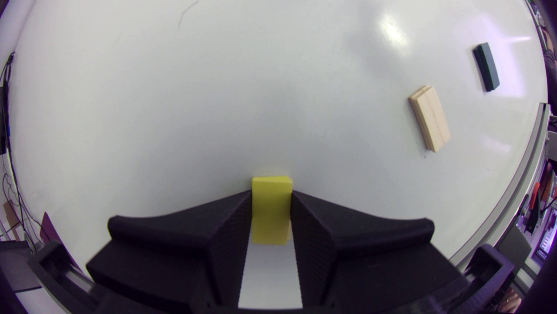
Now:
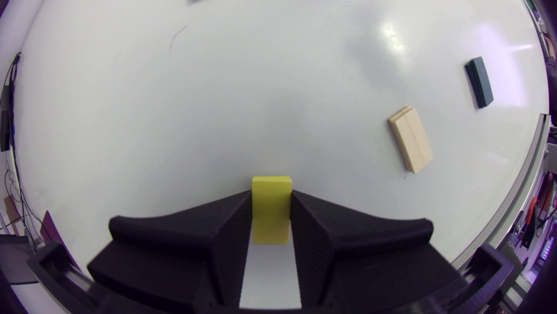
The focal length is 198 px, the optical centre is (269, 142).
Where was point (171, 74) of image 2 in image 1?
[181, 51]
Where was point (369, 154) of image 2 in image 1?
[393, 132]
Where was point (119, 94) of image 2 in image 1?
[121, 77]
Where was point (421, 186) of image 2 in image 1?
[439, 165]
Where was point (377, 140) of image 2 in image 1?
[400, 117]
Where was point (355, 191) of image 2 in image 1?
[380, 171]
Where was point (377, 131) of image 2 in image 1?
[400, 109]
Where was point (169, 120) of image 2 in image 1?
[178, 100]
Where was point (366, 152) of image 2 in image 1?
[390, 130]
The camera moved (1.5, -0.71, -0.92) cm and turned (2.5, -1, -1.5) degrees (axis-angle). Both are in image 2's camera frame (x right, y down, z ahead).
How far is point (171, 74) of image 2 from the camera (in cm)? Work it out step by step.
Match in image 1: (181, 51)
Lens distortion: too large to triangulate
Estimated depth ≈ 11.6 cm
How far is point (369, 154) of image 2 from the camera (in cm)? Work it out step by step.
Match in image 1: (393, 132)
Lens distortion: too large to triangulate
Estimated depth ≈ 11.2 cm
